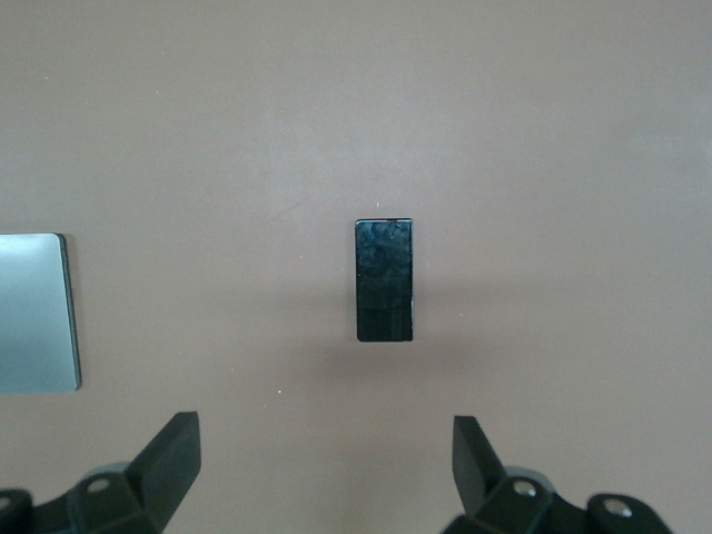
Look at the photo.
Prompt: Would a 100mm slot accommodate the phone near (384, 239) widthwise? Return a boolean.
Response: True

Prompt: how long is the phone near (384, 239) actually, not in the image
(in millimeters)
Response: 154mm

